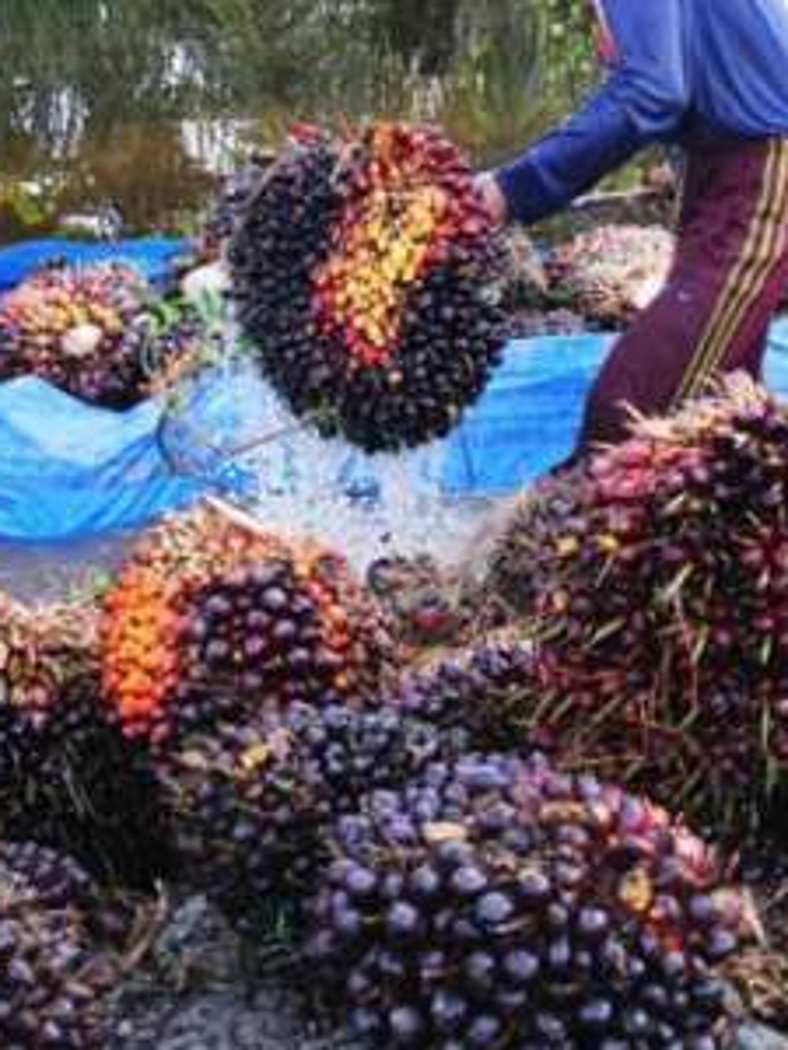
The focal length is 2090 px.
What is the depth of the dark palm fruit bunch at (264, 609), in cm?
253.3
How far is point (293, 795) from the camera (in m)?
2.287
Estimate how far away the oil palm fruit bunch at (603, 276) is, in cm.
538.3
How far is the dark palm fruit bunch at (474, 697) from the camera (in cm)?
241.8
